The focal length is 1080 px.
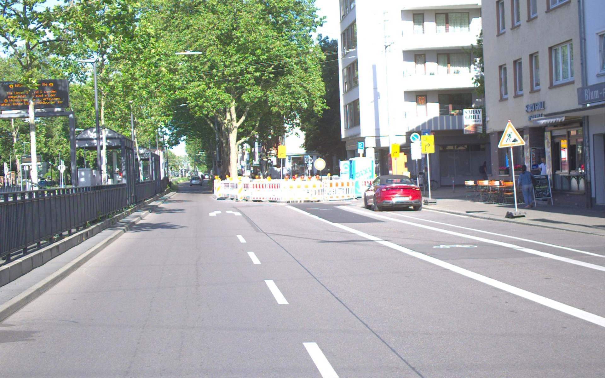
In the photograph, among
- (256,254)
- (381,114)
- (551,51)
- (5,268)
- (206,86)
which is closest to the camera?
(5,268)

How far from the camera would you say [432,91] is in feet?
242

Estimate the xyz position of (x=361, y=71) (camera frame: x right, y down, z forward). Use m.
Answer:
(4.42, -8.23, 78.38)

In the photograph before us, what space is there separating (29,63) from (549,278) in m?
10.4

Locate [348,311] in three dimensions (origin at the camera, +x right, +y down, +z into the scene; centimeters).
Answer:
(55, 142, 1224)

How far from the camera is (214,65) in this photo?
7928 centimetres

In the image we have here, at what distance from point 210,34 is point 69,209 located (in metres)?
58.7

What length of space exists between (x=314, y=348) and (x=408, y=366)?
1173mm

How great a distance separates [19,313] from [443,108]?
63.7m

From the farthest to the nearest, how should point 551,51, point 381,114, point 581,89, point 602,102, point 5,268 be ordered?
point 381,114
point 551,51
point 581,89
point 602,102
point 5,268

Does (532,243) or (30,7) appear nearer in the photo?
(30,7)

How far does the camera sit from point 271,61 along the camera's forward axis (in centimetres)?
7935

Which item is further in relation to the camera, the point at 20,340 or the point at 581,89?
the point at 581,89

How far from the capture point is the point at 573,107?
37178 mm

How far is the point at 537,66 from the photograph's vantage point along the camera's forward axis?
4108cm

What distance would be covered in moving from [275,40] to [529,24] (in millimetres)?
36897

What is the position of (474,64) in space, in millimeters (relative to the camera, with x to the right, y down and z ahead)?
(11965, -8291, 74415)

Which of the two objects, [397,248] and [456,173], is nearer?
[397,248]

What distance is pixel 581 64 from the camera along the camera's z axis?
121 ft

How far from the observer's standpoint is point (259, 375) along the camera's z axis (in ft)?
27.4

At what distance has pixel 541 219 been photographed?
32.3 meters

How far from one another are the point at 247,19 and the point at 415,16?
39.6ft

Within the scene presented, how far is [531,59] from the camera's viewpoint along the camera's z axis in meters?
42.0
